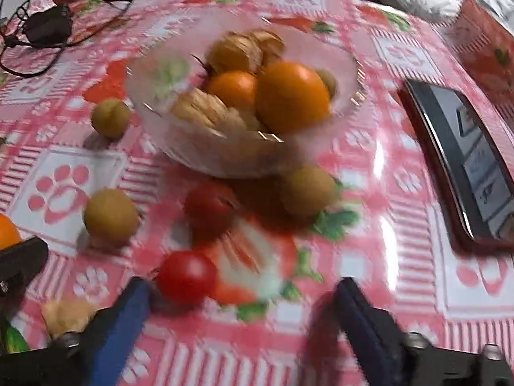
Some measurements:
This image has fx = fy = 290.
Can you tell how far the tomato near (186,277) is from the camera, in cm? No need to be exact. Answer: 11 centimetres
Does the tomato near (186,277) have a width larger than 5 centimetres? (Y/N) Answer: N
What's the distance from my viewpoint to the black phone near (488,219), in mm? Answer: 128 millimetres
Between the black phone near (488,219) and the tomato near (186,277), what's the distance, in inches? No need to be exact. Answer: 7 inches
